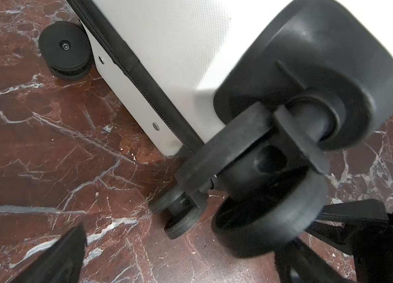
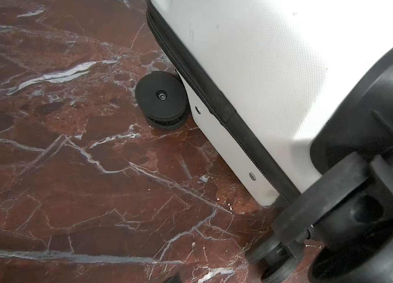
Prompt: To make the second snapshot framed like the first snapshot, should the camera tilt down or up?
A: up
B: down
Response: B

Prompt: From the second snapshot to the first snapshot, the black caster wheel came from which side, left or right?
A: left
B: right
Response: B

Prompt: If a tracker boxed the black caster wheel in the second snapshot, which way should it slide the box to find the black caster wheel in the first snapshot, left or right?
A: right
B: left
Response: B

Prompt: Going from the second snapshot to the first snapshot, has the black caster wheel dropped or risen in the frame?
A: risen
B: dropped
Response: A

